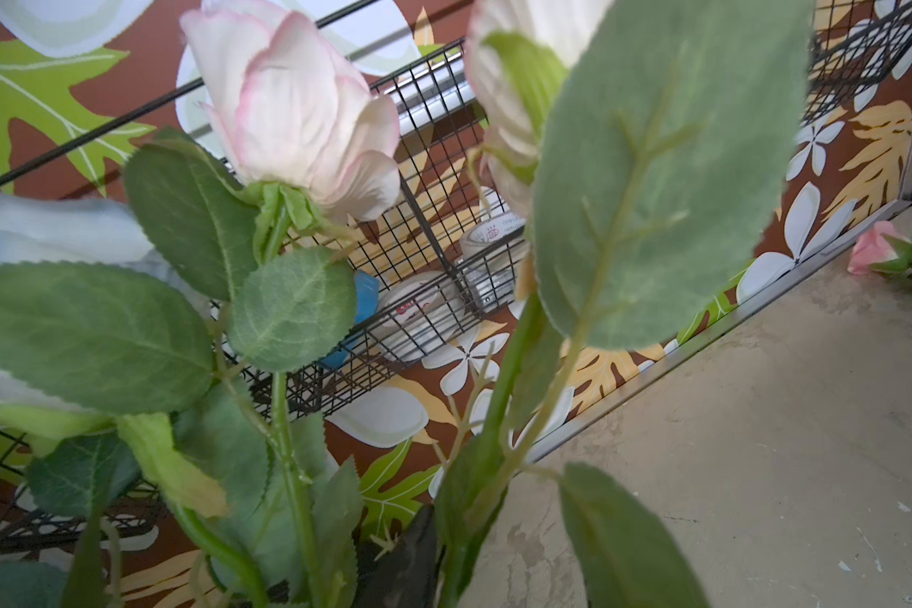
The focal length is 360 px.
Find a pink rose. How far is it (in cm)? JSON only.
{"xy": [305, 131], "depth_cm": 12.7}
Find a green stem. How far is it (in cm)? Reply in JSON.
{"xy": [237, 561], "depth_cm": 11.4}
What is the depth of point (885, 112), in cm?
48.6
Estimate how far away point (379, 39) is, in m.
0.257
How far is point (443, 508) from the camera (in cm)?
8.8
